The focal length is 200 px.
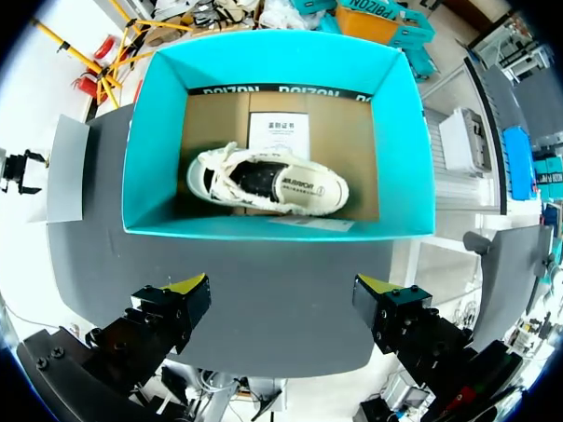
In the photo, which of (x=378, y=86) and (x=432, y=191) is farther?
(x=378, y=86)

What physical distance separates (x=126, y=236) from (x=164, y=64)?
0.370 metres

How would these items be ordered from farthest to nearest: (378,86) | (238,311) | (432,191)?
(238,311) > (378,86) > (432,191)

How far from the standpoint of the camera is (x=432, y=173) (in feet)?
0.634

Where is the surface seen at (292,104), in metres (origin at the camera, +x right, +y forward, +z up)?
(0.021, 0.340, 0.204)

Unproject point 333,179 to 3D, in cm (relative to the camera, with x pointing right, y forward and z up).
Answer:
(8.0, 29.6, 4.9)

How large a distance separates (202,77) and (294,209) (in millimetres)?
295

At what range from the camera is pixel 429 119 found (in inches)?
39.23

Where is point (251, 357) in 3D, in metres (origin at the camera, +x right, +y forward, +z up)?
(-0.069, 0.354, -0.334)

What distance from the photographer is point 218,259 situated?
35.0 centimetres

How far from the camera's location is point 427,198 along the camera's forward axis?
0.204 meters

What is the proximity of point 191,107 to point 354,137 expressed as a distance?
335mm

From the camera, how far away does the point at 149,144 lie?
23.8cm

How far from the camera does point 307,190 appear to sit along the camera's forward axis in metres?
0.310

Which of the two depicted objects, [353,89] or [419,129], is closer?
[419,129]

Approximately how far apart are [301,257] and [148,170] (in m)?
0.297

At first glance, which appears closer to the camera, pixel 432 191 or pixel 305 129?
pixel 432 191

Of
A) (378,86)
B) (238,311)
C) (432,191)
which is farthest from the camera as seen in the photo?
(238,311)

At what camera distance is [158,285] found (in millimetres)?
351

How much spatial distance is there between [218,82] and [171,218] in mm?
269

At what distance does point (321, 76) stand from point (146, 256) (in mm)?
502

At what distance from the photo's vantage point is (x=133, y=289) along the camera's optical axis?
352mm

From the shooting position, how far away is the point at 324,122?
1.116 ft
